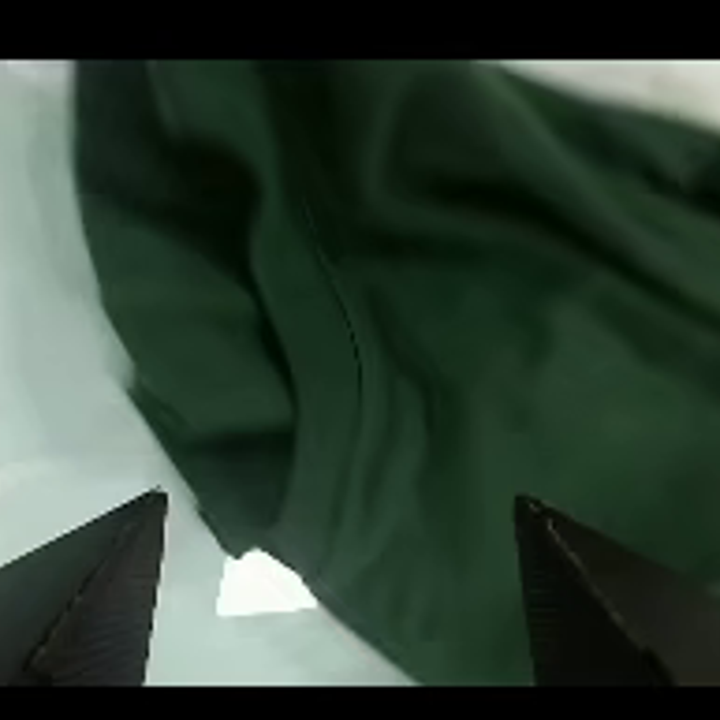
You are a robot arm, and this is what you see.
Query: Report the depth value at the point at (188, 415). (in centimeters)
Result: 26.9 cm.
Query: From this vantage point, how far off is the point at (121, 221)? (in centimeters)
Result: 24.2 cm.
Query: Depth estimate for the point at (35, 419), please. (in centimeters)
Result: 24.7 cm.
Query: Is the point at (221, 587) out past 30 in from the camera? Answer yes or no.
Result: No.
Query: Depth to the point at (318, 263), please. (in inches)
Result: 11.0 in.
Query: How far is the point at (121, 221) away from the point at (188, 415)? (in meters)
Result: 0.062 m.
